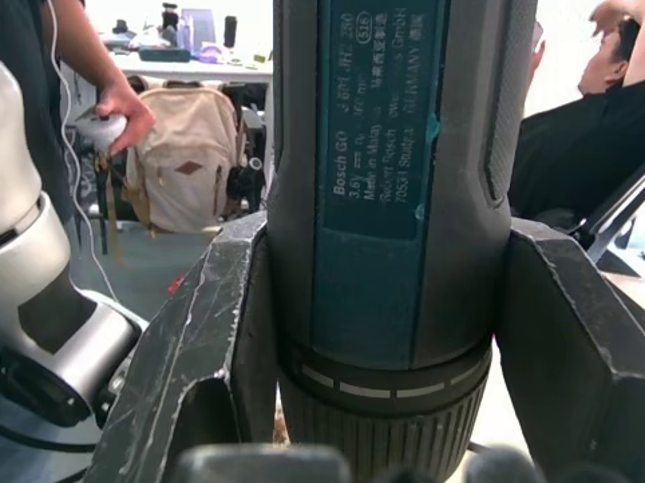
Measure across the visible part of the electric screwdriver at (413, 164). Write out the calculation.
Physical size ≈ 3.1 cm
Edge pixels: (275, 163), (511, 166)
Apparent size = √((511 − 275)² + (166 − 163)²) = 236 px
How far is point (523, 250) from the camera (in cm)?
7.5
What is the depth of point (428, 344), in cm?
7.7
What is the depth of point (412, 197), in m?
0.07
